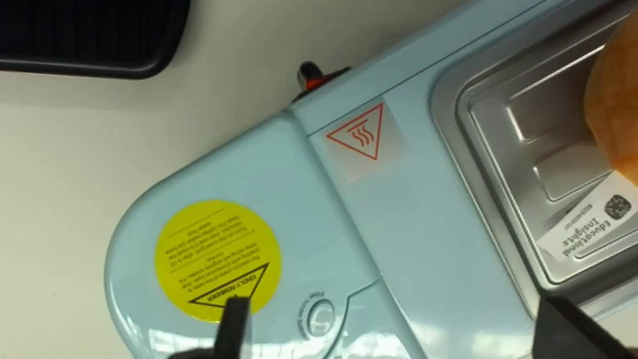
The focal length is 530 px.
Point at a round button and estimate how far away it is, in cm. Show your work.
Position in the image: (319, 324)
Opposite edges: (317, 337), (325, 299)
Apparent span = √((325 - 317)² + (337 - 299)²) = 39 px
True span ≈ 2.0 cm
Depth = focal length · true span / apparent span = 530 · 2.0 / 39 = 27.2 cm
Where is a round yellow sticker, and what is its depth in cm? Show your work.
Position in the image: (217, 248)
Opposite edges: (156, 275), (277, 244)
Apparent span = √((277 - 156)² + (275 - 244)²) = 125 px
True span ≈ 6.4 cm
Depth = focal length · true span / apparent span = 530 · 6.4 / 125 = 27.1 cm
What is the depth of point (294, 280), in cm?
26.6
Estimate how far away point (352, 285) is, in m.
0.267
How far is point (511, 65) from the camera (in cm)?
24.9
